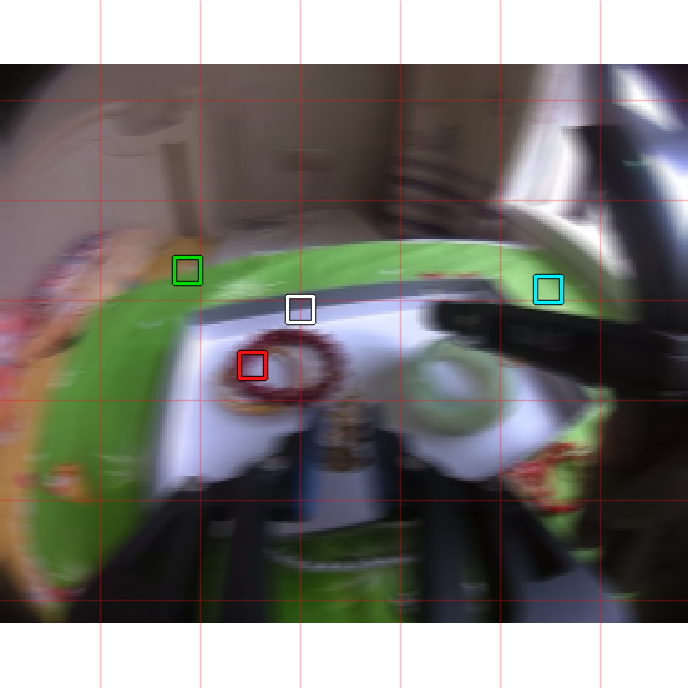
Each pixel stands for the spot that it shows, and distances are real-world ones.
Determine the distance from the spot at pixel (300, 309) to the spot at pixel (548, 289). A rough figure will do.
Roughly 356 millimetres
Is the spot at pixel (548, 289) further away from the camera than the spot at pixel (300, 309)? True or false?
True
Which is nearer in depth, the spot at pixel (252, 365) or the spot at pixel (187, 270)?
The spot at pixel (252, 365)
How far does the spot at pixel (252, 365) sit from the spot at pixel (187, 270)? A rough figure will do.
Roughly 614 millimetres
